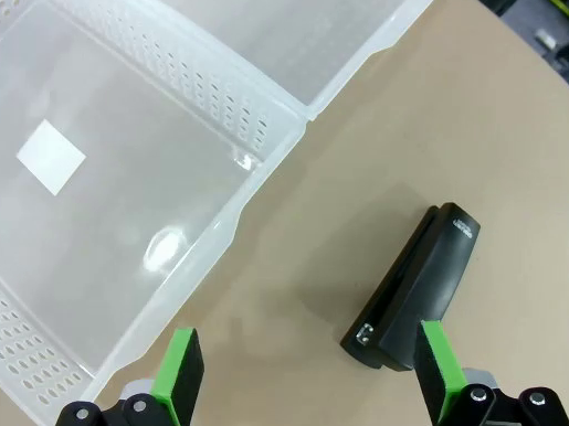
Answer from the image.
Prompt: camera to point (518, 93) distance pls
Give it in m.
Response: 0.307

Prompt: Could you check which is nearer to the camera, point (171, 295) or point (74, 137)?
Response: point (171, 295)

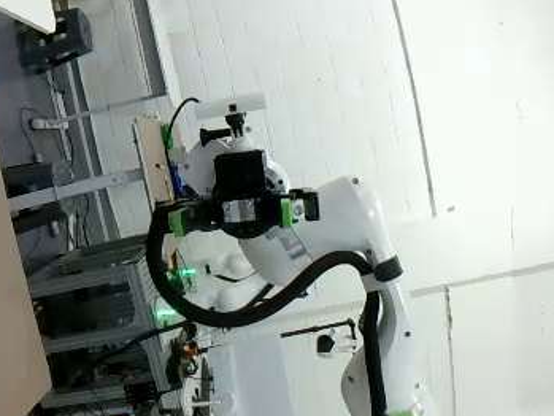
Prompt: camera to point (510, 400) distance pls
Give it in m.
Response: 4.111

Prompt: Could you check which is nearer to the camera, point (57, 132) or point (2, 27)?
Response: point (2, 27)

